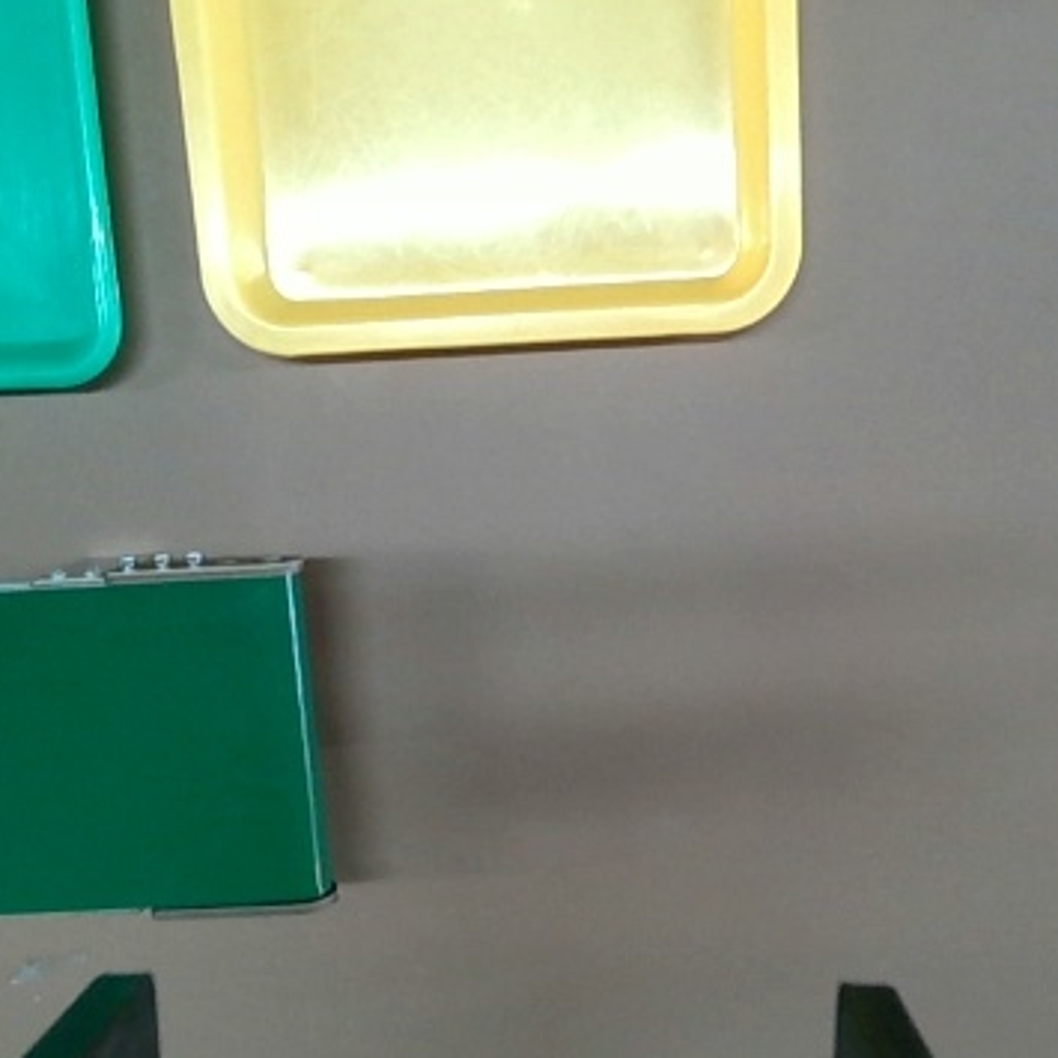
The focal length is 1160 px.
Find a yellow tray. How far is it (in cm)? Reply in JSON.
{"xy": [493, 102], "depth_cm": 51.7}
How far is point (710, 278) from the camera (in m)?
0.532
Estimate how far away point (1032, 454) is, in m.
0.549
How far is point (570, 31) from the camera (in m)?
0.511
